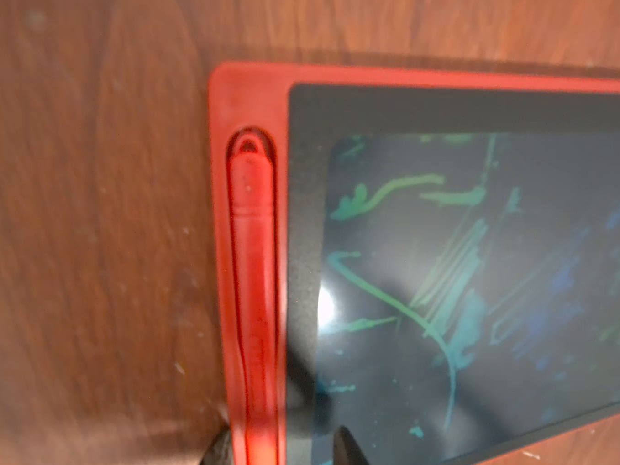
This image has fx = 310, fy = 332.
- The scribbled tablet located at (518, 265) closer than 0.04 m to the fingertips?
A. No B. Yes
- A
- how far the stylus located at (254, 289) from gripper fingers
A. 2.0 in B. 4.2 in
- A
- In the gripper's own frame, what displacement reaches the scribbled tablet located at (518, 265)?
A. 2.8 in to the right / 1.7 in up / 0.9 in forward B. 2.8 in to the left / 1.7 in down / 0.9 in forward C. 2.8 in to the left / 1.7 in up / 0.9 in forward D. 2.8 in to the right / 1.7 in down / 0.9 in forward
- A
